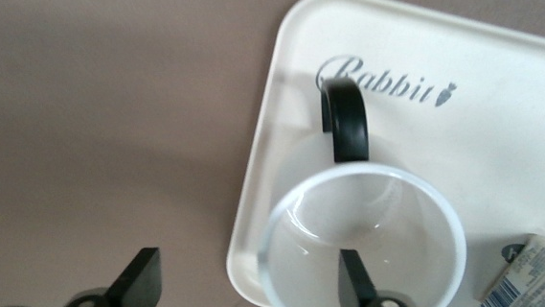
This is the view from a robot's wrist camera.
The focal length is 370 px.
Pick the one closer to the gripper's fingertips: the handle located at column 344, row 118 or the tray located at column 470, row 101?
the handle
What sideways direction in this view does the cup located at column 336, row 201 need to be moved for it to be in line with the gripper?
left
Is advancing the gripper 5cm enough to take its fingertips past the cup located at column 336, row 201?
no
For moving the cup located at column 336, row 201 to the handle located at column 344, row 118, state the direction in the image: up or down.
up
